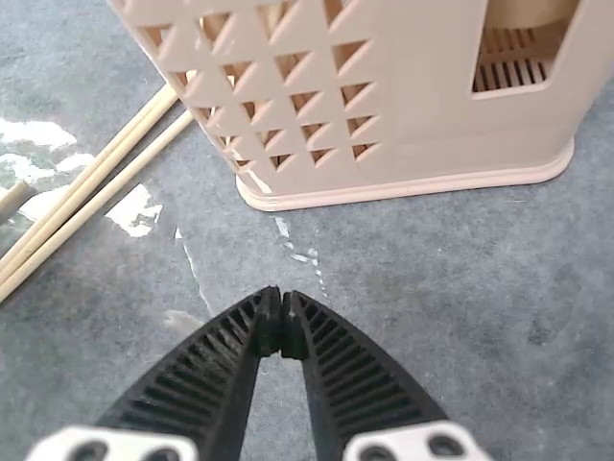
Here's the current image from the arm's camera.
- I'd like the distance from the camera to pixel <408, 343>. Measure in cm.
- 16.3 centimeters
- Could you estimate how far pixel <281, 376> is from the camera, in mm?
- 167 millimeters
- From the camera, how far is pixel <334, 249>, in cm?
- 18.5 centimeters
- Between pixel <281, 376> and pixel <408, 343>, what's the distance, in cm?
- 5.0 centimeters
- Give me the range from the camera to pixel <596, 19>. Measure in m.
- 0.109 meters
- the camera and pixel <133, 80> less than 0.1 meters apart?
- No
